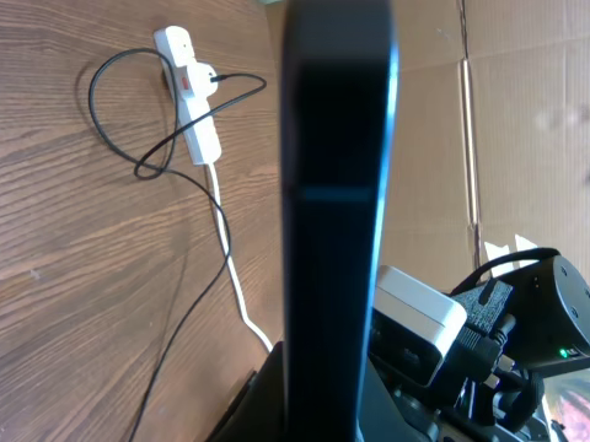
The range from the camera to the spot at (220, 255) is 70 cm.
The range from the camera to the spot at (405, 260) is 104 cm.
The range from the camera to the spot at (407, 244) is 103 cm.
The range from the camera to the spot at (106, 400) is 46 cm.
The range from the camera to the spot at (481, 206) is 94 cm.
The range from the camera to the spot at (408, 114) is 94 cm.
